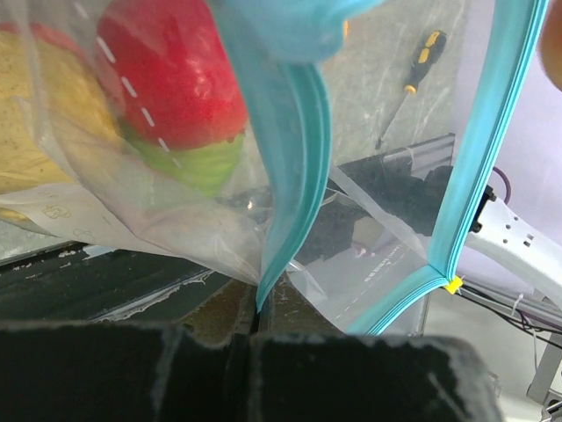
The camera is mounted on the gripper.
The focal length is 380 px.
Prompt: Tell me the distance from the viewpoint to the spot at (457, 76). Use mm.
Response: 684 millimeters

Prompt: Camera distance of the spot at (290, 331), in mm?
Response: 75 millimeters

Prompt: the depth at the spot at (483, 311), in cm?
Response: 79 centimeters

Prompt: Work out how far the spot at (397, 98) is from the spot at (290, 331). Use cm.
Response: 54 centimeters

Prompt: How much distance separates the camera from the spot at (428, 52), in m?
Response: 0.56 meters

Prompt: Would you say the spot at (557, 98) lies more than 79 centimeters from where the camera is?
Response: no

